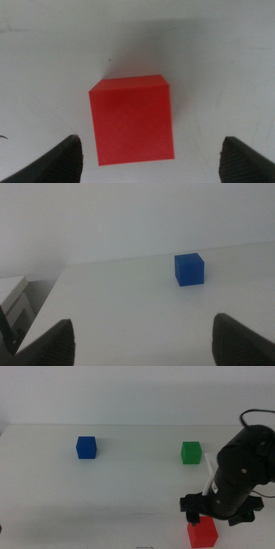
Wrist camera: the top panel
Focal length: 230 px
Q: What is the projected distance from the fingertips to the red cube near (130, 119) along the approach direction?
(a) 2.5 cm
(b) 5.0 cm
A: (a) 2.5 cm
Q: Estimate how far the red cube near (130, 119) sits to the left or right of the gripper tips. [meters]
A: left by 0.011 m
